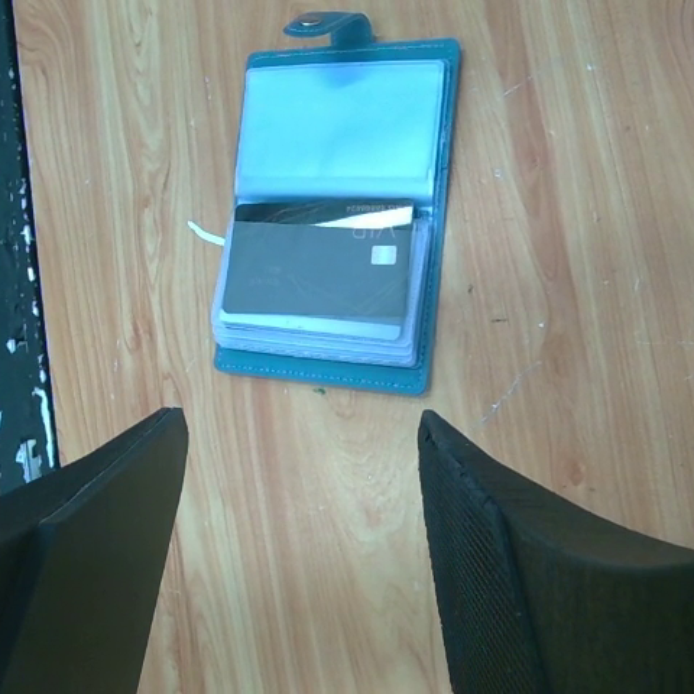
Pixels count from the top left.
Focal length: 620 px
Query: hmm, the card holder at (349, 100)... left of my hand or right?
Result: right
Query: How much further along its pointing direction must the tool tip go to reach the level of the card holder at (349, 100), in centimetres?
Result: 18.6 cm
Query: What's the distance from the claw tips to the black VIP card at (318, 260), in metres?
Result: 0.143 m
